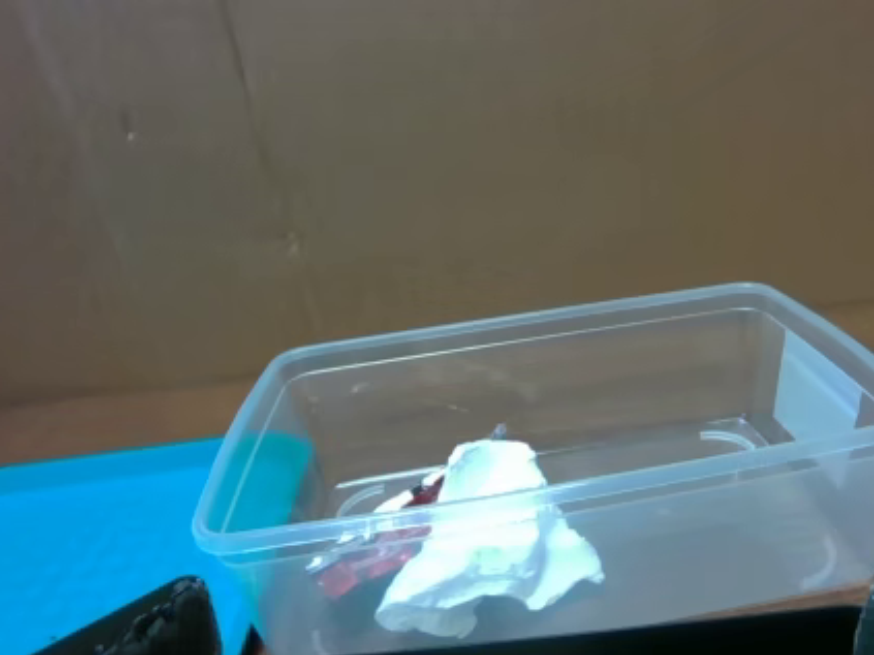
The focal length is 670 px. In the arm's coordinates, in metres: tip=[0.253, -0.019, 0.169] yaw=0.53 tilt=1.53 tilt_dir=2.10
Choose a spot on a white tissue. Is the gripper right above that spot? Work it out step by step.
White tissue: pixel (505, 550)
Spot straight below the gripper: below the picture
Gap right in the picture ≈ -0.025 m
Gap up in the picture ≈ 0.150 m
Picture right, in the arm's axes = (cos(yaw), sin(yaw)) = (cos(0.53), sin(0.53)) = (0.863, 0.506)
Picture up, in the arm's axes = (-sin(yaw), cos(yaw)) = (-0.506, 0.863)
Move = gap right × picture right + gap up × picture up = -0.025 × (0.863, 0.506) + 0.150 × (-0.506, 0.863) = (-0.097, 0.117) m
Goal = tip + move = (0.253, -0.019) + (-0.097, 0.117) = (0.156, 0.098) m
Distance to move = √((-0.097)² + 0.117²) = 0.152 m
Lined up (within 0.02 m)? 0.152 ≥ 0.02, so no
